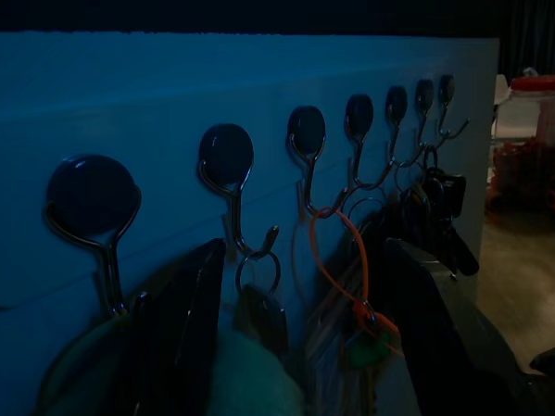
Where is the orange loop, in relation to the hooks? The orange loop is hanging from one of the metal hooks.
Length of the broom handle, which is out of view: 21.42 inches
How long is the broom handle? The broom handle is 21.42 inches long.
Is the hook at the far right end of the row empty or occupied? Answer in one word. Empty
What's the length of the vector from the spot at pixel x=251, y=383 to the surface at x=412, y=154? No need to be exact. Approx. 19 cm.
which one is more distant the spot at pixel x=251, y=383 or the surface at x=412, y=154 The surface at x=412, y=154.
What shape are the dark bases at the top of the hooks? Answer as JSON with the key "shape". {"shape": "round"}
